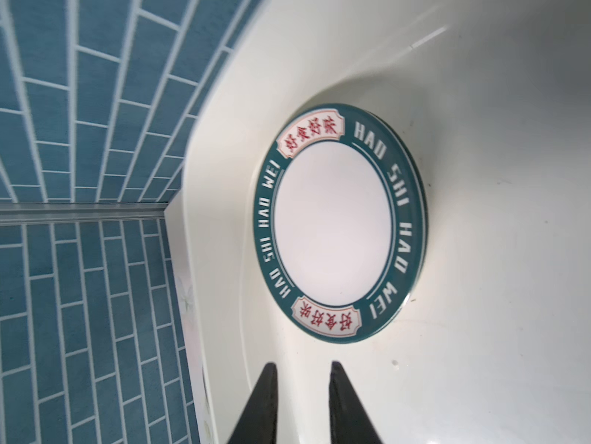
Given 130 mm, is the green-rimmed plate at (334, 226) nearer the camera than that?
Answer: no
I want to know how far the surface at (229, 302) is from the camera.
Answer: The camera is 278 mm from the surface at (229, 302).
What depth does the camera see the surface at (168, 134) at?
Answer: Maybe 413 mm.
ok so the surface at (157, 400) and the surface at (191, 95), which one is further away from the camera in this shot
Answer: The more distant is the surface at (157, 400).
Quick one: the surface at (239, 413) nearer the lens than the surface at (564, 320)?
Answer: no
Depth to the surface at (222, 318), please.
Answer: 270 mm from the camera.
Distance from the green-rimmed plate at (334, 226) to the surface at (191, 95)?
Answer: approx 273 mm
